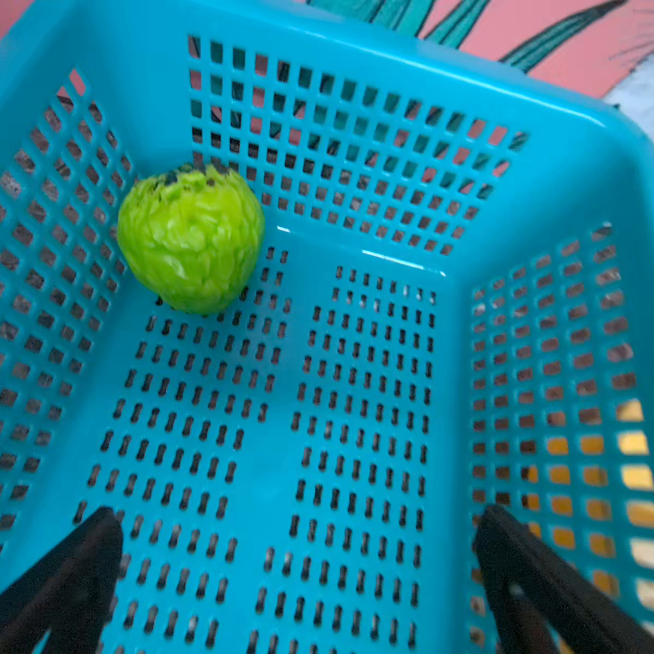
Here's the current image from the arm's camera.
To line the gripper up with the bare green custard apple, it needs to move four centimetres to the left.
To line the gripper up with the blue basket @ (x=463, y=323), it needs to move ten centimetres to the right.
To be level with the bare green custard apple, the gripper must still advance nine centimetres.
